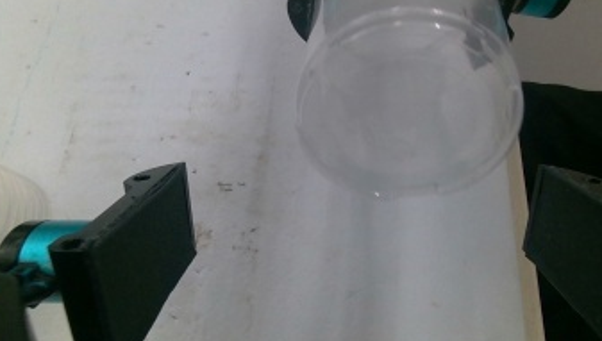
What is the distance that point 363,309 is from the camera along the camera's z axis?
0.645 feet

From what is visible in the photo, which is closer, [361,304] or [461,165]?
[461,165]

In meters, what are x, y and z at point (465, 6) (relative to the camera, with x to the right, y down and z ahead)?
(0.036, -0.036, 0.083)

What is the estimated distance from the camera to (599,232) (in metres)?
0.075

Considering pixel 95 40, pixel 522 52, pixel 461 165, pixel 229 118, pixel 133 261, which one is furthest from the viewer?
pixel 522 52

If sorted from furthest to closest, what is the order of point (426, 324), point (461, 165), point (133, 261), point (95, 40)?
point (95, 40)
point (426, 324)
point (461, 165)
point (133, 261)

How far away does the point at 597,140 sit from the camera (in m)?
0.313

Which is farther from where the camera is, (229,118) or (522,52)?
(522,52)

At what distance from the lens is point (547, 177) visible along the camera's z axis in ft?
0.299

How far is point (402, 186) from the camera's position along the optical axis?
106 mm

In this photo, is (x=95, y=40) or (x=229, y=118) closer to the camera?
(x=229, y=118)

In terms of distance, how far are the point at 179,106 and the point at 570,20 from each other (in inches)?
38.97

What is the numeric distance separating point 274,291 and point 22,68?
0.726ft

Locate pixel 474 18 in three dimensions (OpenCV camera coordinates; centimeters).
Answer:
(3.7, -3.2, 8.1)

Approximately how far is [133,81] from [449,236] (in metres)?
0.216

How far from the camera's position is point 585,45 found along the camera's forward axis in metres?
0.842

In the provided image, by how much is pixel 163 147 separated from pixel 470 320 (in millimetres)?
197

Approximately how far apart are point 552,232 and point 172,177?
94 millimetres

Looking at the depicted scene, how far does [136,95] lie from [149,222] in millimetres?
190

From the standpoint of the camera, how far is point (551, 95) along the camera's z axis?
0.337m

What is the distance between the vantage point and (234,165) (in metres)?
0.231

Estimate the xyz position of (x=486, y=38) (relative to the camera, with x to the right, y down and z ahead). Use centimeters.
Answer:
(3.9, -2.8, 8.0)

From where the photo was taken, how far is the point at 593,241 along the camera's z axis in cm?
7.6
